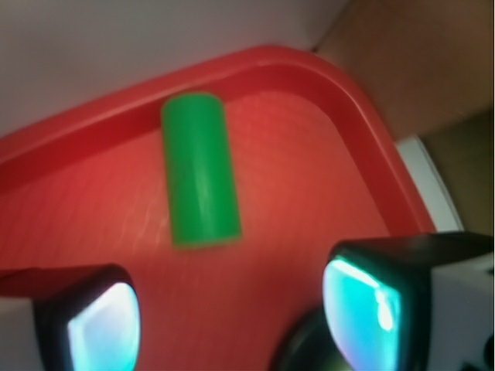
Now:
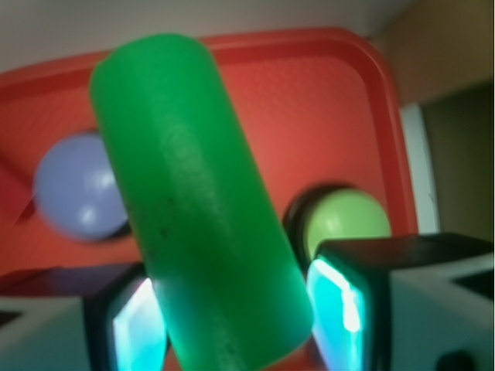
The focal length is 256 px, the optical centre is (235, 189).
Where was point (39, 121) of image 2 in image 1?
out of view
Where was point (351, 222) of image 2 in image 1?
out of view
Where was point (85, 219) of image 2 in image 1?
out of view
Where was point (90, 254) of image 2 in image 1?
out of view
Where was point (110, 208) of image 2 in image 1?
out of view
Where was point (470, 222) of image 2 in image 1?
out of view
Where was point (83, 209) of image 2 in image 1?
out of view
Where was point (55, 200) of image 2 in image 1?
out of view
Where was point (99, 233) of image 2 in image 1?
out of view
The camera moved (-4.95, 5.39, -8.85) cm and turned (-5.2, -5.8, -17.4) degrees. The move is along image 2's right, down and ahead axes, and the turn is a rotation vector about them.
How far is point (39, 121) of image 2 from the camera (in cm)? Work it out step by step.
In image 1: out of view, so can't triangulate
Estimated depth ~ 18.6 cm
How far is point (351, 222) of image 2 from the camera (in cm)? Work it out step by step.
In image 1: out of view, so can't triangulate
Estimated depth ~ 18.3 cm
